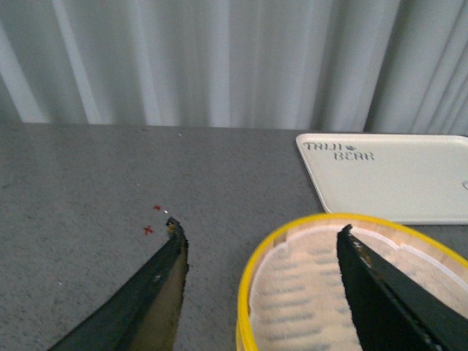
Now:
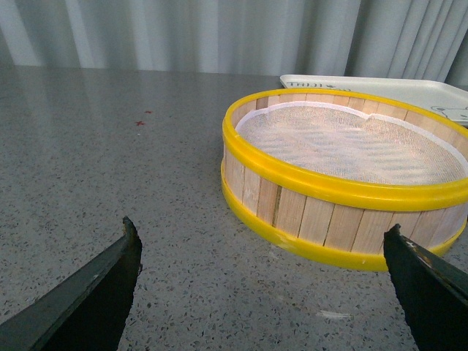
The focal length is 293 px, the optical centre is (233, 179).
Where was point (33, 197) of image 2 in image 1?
out of view
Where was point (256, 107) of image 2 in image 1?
[274, 245]
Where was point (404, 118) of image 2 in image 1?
[441, 261]
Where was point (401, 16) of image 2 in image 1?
[428, 71]
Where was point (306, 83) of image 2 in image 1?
[324, 144]
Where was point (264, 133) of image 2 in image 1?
[282, 277]
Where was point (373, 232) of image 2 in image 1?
out of view
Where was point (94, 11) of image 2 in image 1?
[100, 71]
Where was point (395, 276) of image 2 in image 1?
on the gripper
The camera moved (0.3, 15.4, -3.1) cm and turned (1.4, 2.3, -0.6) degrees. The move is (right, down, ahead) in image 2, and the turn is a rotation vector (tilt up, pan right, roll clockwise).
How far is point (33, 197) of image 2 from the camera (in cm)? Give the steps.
Same point in image 1: out of view, so can't triangulate
Depth by eye ≈ 25.5 cm
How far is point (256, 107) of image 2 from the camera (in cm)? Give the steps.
Same point in image 1: (274, 245)
Lens distortion: small
Corrected for the turn = (274, 245) rotated by (-1.4, -2.3, 0.6) degrees = (262, 253)
Parallax in y = 253 - 107 = 146 px
Pixels from centre = 253 - 179 = 74 px
Depth = (focal length * move down - pixels from centre * move ahead) / parallax = (293 * 15.4 - 74 * (-3.1)) / 146 = (4512.2 - (-229.4)) / 146 = 4741.6 / 146 = 32.5 cm
